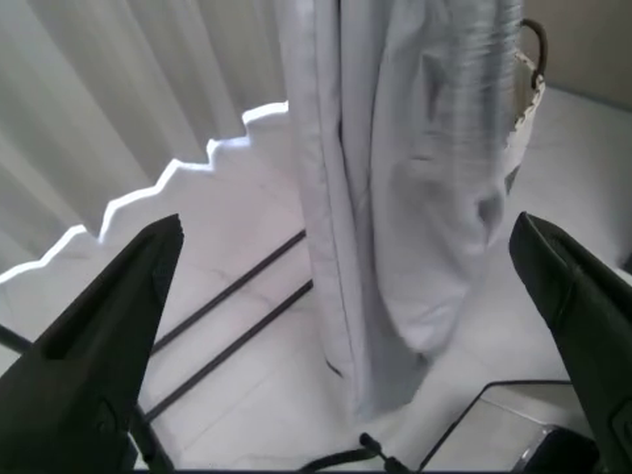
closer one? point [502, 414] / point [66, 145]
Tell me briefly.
I'd say point [502, 414].
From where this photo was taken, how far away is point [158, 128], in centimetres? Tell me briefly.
I'd say 135.7cm.
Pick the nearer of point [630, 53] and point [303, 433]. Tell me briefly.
Point [303, 433] is closer.
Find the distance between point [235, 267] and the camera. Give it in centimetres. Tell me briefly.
I'd say 120.3cm.
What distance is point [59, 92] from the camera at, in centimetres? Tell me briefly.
Maybe 111.2cm.
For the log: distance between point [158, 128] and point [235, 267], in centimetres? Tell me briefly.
Roughly 53.6cm in a straight line.
